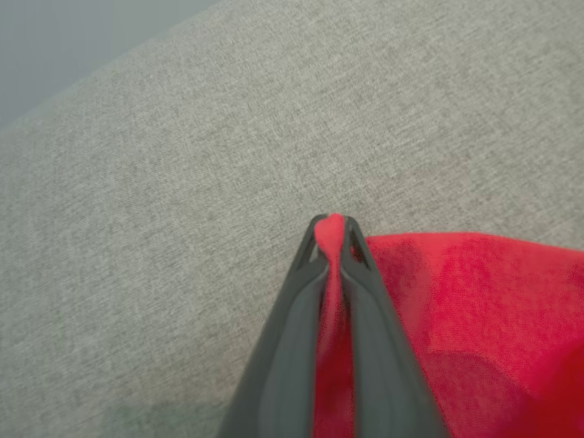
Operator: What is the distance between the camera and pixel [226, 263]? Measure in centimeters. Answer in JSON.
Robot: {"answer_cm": 10.7}
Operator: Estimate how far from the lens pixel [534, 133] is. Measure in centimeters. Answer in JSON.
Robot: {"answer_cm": 9.3}
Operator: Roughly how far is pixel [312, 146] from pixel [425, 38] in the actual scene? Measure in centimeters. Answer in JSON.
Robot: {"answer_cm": 6.6}
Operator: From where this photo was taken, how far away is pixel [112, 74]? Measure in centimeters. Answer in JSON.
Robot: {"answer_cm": 15.2}
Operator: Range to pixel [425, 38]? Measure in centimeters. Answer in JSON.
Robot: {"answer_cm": 11.3}
